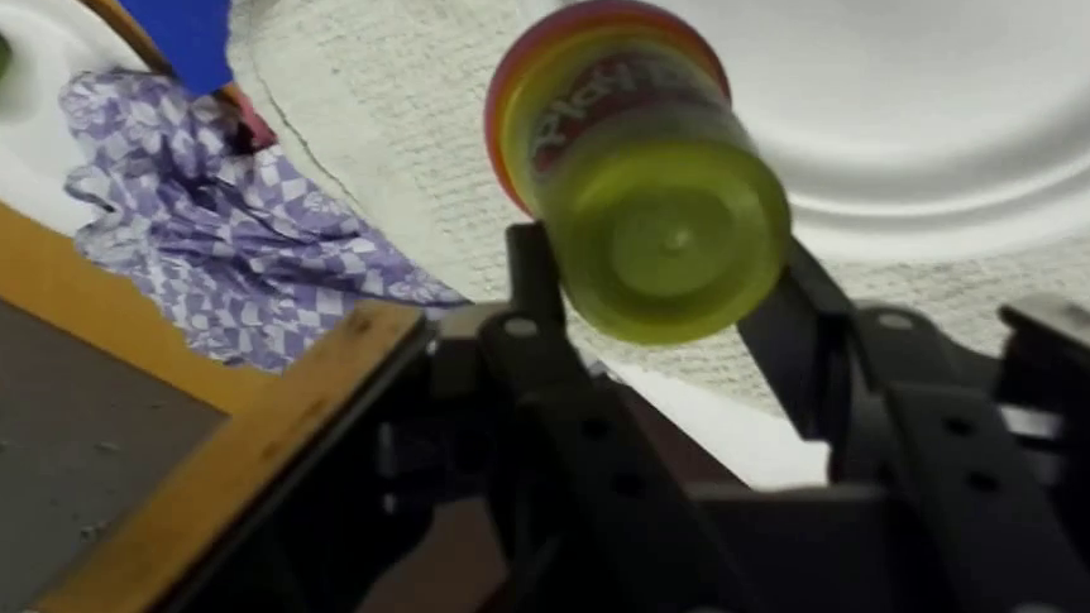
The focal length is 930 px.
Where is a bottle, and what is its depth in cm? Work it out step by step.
Position in the image: (639, 168)
Endpoints: (546, 226), (734, 115)
Apparent span = √((734 - 546)² + (226 - 115)²) = 218 px
Actual span ≈ 3.4 cm
Depth = focal length · actual span / apparent span = 930 · 3.4 / 218 = 14.5 cm
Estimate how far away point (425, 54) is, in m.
0.264
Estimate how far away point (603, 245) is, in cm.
13.9
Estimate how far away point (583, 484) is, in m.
0.087
